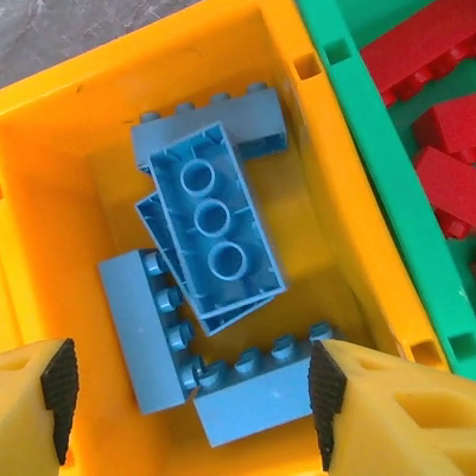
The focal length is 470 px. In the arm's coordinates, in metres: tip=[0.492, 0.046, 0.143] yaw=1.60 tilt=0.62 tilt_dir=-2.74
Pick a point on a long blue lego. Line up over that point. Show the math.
Long blue lego: pixel (153, 334)
Going straight down, the gripper lands at: (248, 305)
Offset right in the picture ≈ -0.038 m
Offset up in the picture ≈ -0.013 m
Picture right, in the arm's axes = (cos(yaw), sin(yaw)) = (cos(1.60), sin(1.60)) = (-0.029, 1.000)
Picture up, in the arm's axes = (-sin(yaw), cos(yaw)) = (-1.000, -0.029)
Move = offset right × picture right + offset up × picture up = -0.038 × (-0.029, 1.000) + (-0.013) × (-1.000, -0.029) = (0.014, -0.038) m
New position = tip + move = (0.492, 0.046) + (0.014, -0.038) = (0.506, 0.008) m
Length of the move = √(0.014² + (-0.038)²) = 0.040 m
Lined up before the move (within 0.02 m)? 0.040 ≥ 0.02, so no
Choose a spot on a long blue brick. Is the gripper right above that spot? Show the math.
Long blue brick: pixel (259, 395)
Going straight down, the gripper lands at: (248, 305)
Offset right in the picture ≈ 0.003 m
Offset up in the picture ≈ -0.034 m
Picture right, in the arm's axes = (cos(yaw), sin(yaw)) = (cos(1.60), sin(1.60)) = (-0.029, 1.000)
Picture up, in the arm's axes = (-sin(yaw), cos(yaw)) = (-1.000, -0.029)
Move = offset right × picture right + offset up × picture up = 0.003 × (-0.029, 1.000) + (-0.034) × (-1.000, -0.029) = (0.034, 0.004) m
New position = tip + move = (0.492, 0.046) + (0.034, 0.004) = (0.526, 0.050) m
Length of the move = √(0.034² + 0.004²) = 0.034 m
Lined up (within 0.02 m)? 0.034 ≥ 0.02, so no
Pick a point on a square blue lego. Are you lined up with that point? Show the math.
Square blue lego: pixel (224, 251)
Going straight down, the gripper lands at: (248, 305)
Offset right in the picture ≈ -0.008 m
Offset up in the picture ≈ 0.020 m
Picture right, in the arm's axes = (cos(yaw), sin(yaw)) = (cos(1.60), sin(1.60)) = (-0.029, 1.000)
Picture up, in the arm's axes = (-sin(yaw), cos(yaw)) = (-1.000, -0.029)
Move = offset right × picture right + offset up × picture up = -0.008 × (-0.029, 1.000) + 0.020 × (-1.000, -0.029) = (-0.020, -0.009) m
New position = tip + move = (0.492, 0.046) + (-0.020, -0.009) = (0.472, 0.037) m
Length of the move = √((-0.020)² + (-0.009)²) = 0.022 m
Lined up (within 0.02 m)? 0.022 ≥ 0.02, so no
